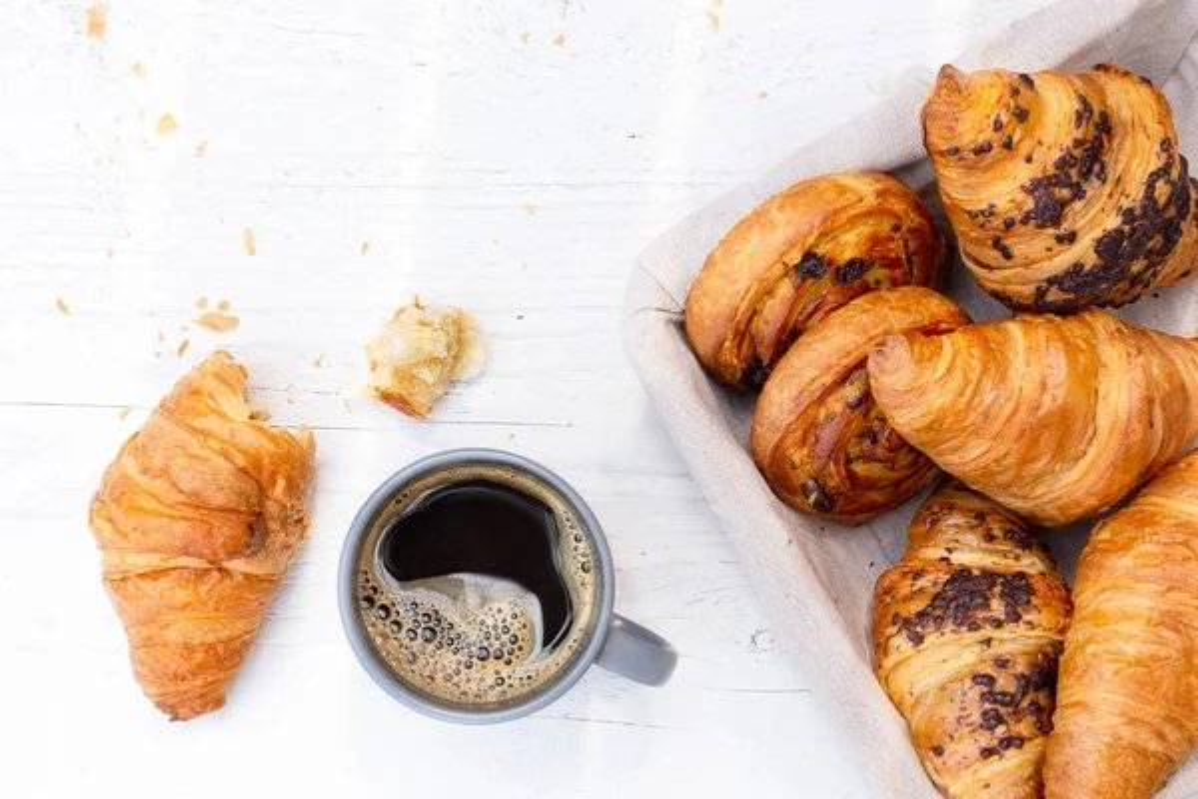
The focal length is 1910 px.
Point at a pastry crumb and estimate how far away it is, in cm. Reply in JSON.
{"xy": [424, 356], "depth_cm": 66.7}
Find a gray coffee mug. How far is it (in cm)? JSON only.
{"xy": [598, 642], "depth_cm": 61.3}
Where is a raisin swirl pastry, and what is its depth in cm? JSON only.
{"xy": [805, 268], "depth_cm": 60.4}
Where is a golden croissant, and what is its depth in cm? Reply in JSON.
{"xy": [198, 536], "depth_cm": 65.3}
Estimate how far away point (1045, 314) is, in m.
0.60
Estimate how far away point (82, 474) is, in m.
0.70
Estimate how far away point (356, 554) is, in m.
0.62
